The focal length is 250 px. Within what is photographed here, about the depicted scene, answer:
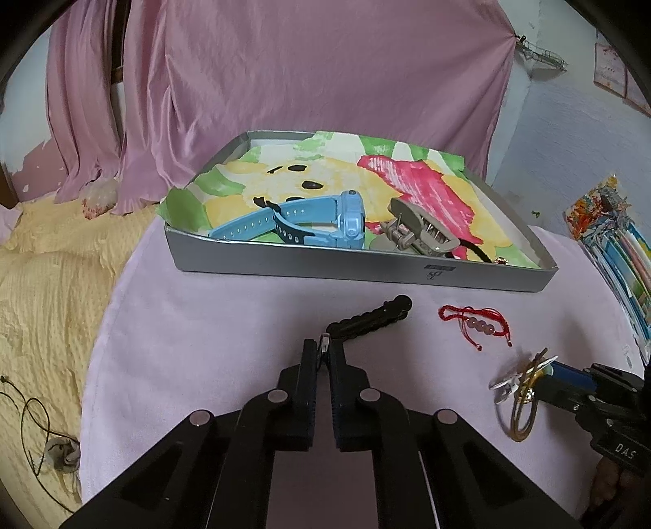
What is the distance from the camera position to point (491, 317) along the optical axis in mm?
162

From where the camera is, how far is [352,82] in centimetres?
67.4

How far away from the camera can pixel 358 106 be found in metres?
0.741

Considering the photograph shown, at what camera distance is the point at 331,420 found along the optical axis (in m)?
0.110

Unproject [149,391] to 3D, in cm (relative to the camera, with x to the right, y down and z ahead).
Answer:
(-9.3, 5.8, 10.1)

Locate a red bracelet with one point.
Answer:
(474, 324)

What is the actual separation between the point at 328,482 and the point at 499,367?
0.441 ft

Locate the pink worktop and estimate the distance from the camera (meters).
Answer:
(203, 326), 0.135 meters

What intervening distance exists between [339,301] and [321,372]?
50 mm

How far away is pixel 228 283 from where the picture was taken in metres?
0.158

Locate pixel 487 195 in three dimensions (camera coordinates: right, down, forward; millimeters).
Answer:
(236, -126, 284)

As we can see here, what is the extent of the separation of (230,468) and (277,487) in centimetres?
6.0

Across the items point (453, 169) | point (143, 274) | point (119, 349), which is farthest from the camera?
point (453, 169)

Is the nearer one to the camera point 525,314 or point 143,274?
point 143,274

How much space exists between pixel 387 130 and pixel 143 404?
3.397 ft

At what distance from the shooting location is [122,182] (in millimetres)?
656

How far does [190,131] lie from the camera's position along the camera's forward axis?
24.00 inches

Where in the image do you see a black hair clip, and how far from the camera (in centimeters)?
[373,314], 14.9 centimeters

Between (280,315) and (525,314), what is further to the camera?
(525,314)

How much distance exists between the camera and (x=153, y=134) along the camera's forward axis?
56.6cm
